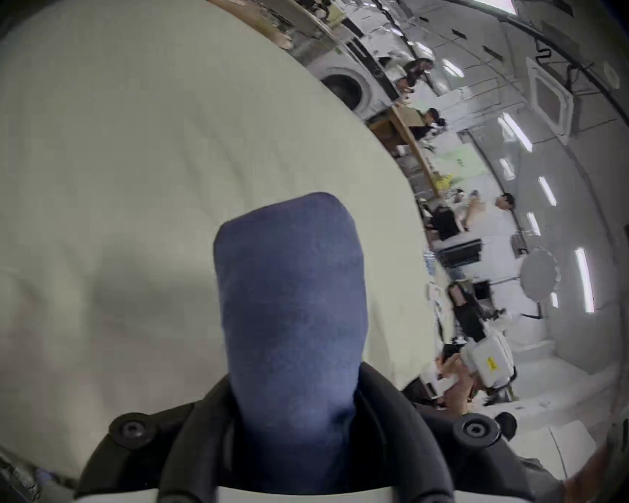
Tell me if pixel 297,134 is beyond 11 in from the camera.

yes

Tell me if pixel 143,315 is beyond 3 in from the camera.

yes

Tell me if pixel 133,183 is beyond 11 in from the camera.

no

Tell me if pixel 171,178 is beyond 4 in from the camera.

yes

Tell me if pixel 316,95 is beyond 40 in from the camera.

no

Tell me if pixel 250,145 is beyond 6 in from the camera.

yes

